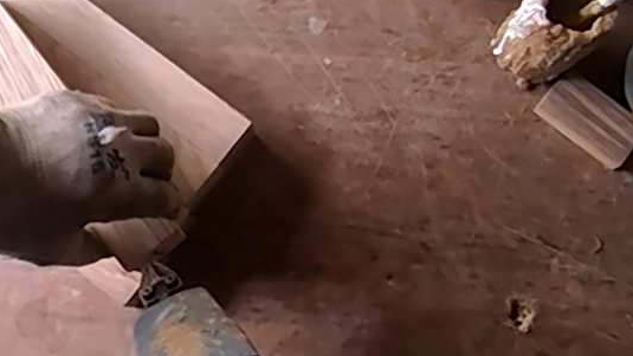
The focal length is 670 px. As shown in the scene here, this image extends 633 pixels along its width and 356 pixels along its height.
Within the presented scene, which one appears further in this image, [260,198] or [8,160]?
[260,198]

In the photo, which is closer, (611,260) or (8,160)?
(8,160)

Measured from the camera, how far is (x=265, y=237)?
551mm

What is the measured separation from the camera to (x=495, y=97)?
1.899ft

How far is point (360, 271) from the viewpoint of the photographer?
0.549 m

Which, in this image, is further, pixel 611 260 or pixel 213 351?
pixel 611 260

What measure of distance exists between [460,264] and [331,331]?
0.118m

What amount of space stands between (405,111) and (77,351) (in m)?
0.332

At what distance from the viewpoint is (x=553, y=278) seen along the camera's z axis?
55.1 cm

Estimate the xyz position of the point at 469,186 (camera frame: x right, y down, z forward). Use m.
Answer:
(0.127, 0.007, 0.562)

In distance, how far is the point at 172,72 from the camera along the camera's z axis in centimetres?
54.1

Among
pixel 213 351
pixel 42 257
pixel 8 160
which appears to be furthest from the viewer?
pixel 42 257

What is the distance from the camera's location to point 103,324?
0.535 meters

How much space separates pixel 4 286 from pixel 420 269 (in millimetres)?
336

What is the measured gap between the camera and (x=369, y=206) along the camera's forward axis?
561 mm

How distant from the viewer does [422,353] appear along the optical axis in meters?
0.535

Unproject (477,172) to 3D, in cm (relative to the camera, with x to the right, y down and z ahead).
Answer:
(13.5, -0.5, 56.6)

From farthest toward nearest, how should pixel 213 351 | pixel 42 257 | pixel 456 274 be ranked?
pixel 456 274, pixel 42 257, pixel 213 351

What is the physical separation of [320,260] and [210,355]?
0.230 m

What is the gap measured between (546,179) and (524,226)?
0.045 metres

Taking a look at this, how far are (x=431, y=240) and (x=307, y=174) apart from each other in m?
0.116

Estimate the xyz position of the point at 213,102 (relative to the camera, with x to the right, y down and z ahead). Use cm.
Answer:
(-8.2, -6.0, 53.0)

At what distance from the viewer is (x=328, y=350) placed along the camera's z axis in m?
0.534
